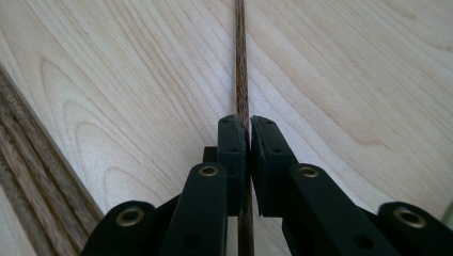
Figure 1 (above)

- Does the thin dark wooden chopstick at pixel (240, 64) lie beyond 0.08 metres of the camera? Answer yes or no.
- Yes.
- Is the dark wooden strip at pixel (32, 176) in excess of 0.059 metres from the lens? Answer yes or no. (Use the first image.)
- Yes.
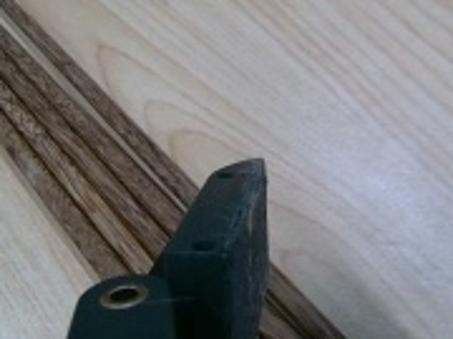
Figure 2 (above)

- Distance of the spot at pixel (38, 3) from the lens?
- About 0.208 metres.
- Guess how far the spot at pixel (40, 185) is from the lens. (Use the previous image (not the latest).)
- Close to 0.105 metres.
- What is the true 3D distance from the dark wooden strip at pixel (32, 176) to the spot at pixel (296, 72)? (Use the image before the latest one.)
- Somewhere around 0.149 metres.
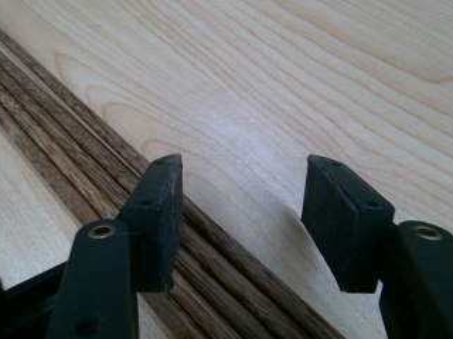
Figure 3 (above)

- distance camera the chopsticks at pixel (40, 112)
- Estimated at 0.133 metres.
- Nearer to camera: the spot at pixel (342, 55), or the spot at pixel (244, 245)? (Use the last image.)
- That would be the spot at pixel (244, 245).
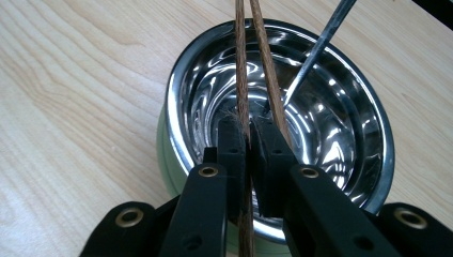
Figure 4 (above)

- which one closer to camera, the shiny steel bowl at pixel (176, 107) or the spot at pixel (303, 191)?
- That's the spot at pixel (303, 191).
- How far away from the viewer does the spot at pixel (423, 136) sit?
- Around 0.225 metres.
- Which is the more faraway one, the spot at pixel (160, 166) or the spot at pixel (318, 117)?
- The spot at pixel (318, 117) is the farther one.
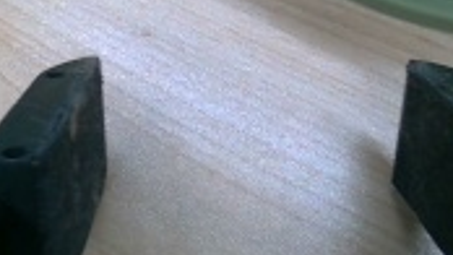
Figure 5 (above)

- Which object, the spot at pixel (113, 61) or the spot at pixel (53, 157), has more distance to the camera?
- My answer is the spot at pixel (113, 61).
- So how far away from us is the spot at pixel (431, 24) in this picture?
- The camera is 0.124 metres from the spot at pixel (431, 24).
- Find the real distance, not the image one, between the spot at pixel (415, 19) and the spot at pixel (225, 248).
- Around 0.065 metres, point to point.
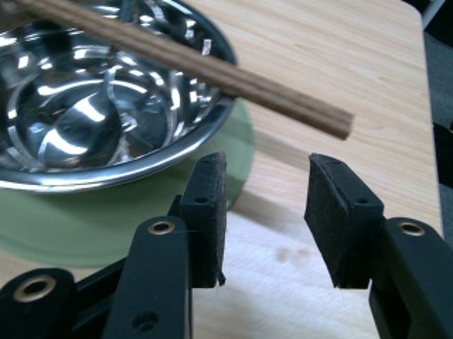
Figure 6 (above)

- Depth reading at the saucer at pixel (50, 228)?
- Roughly 0.140 metres.
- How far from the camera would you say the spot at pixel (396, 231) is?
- That's 0.067 metres.
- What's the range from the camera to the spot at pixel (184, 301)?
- Depth: 0.052 metres.
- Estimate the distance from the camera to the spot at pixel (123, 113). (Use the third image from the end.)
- Estimated at 0.161 metres.
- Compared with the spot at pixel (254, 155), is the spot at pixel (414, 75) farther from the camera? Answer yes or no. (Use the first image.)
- Yes.
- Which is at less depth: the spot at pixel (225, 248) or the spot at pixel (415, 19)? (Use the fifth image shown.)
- The spot at pixel (225, 248) is the nearer one.
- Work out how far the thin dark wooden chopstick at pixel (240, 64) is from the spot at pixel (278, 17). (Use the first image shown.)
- 0.048 metres
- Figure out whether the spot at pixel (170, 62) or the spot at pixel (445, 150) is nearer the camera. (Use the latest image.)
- the spot at pixel (170, 62)
